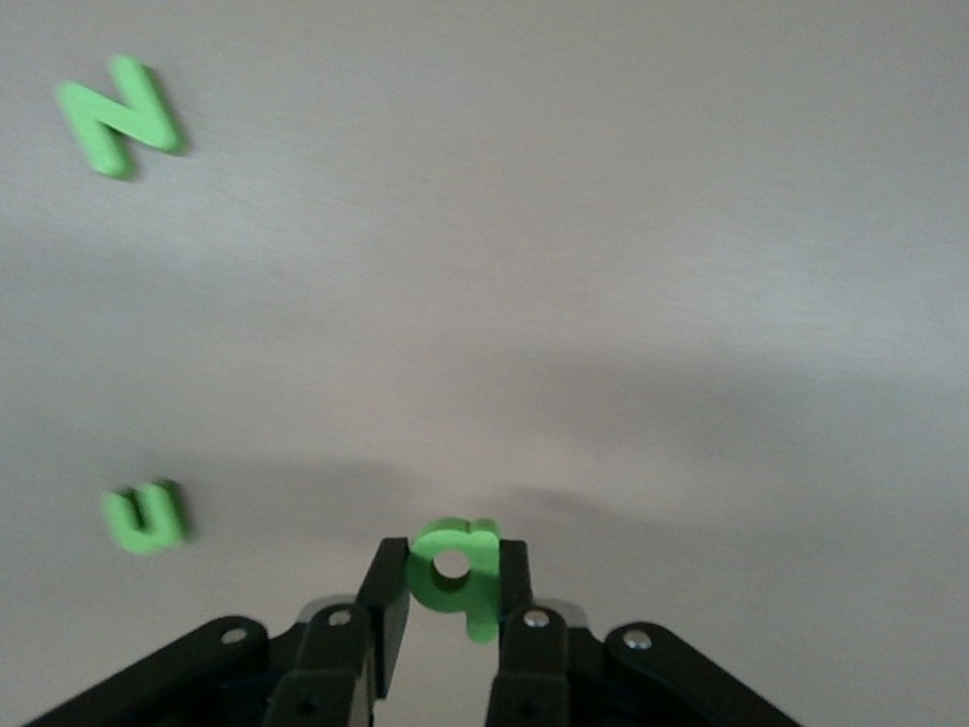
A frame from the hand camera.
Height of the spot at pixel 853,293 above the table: 0 mm
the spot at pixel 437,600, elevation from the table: 66 mm
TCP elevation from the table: 52 mm
